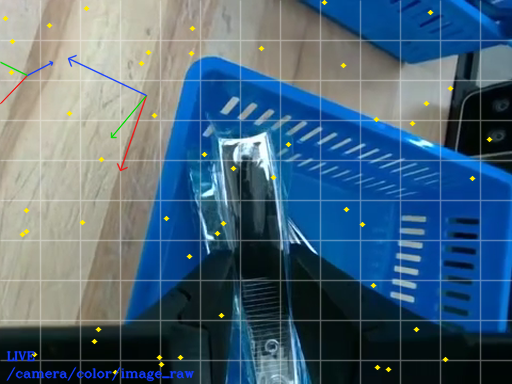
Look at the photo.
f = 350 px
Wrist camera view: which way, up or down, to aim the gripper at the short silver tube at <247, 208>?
Up.
